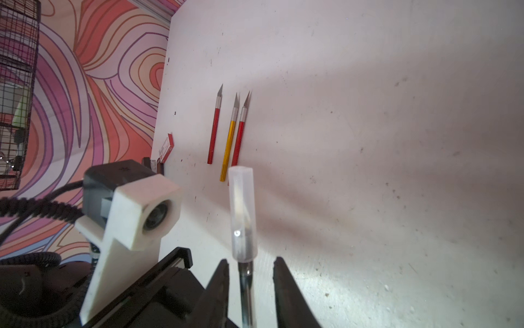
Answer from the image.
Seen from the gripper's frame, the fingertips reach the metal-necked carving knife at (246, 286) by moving 0.4cm to the left, 0.7cm down and 0.4cm back.
